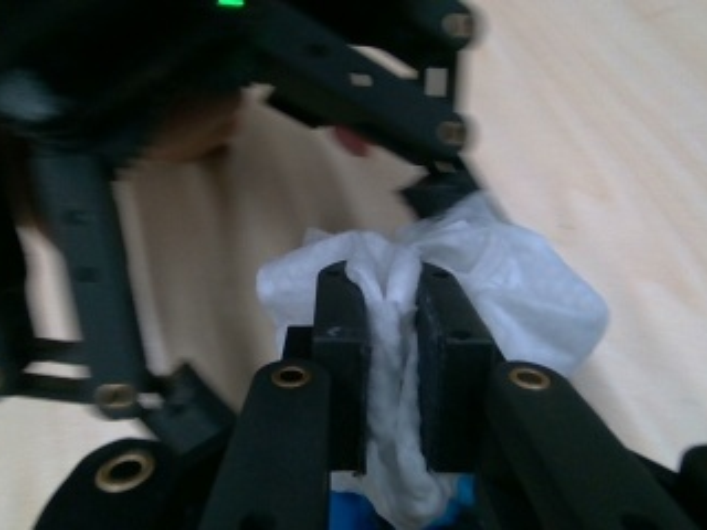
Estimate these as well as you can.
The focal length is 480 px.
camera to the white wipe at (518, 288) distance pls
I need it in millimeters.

Its depth is about 83 mm.

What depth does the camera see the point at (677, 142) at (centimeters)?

The camera is 16.6 cm from the point at (677, 142).

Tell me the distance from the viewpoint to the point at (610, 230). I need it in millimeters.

151 mm from the camera.

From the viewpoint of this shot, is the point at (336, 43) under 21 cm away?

Yes

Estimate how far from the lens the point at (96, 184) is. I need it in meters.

I'd estimate 0.083 m.

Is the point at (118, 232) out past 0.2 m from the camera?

No

